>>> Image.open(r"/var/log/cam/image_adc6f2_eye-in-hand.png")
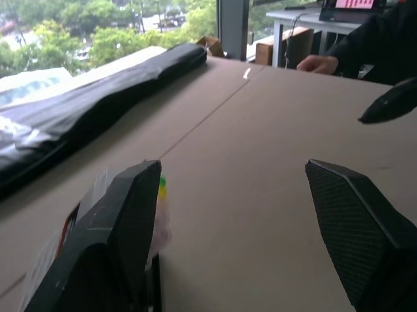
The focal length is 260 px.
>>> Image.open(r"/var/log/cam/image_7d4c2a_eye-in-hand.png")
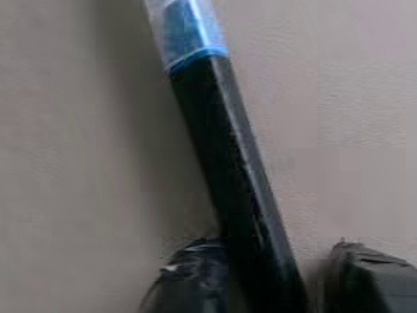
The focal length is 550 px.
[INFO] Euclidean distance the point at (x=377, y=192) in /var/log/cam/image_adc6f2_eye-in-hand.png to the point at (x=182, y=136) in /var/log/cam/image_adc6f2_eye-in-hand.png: 322 mm
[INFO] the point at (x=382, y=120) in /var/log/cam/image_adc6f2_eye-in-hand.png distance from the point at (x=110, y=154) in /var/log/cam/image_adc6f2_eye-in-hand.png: 304 mm
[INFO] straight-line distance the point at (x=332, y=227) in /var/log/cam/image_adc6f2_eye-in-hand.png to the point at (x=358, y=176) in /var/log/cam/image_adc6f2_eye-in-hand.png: 18 mm
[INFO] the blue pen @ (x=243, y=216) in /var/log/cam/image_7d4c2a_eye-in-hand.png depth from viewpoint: 92 mm
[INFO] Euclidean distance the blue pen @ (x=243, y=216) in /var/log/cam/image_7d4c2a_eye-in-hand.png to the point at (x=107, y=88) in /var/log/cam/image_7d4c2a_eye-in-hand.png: 37 mm
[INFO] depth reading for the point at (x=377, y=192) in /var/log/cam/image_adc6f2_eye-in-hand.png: 71 mm
